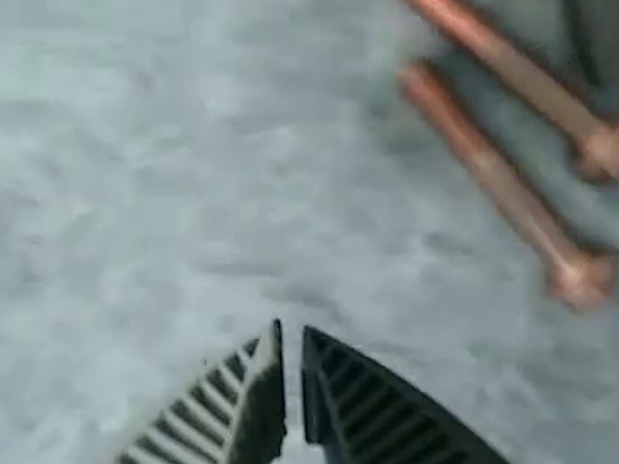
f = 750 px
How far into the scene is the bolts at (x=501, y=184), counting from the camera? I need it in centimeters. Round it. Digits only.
18
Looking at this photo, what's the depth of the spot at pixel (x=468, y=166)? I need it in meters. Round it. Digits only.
0.18
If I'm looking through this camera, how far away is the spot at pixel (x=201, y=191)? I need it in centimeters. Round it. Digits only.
19
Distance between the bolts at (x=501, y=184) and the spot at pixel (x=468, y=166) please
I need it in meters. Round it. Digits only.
0.01
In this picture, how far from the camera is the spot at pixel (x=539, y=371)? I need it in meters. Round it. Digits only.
0.19
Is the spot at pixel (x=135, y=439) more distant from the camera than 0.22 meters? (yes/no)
No
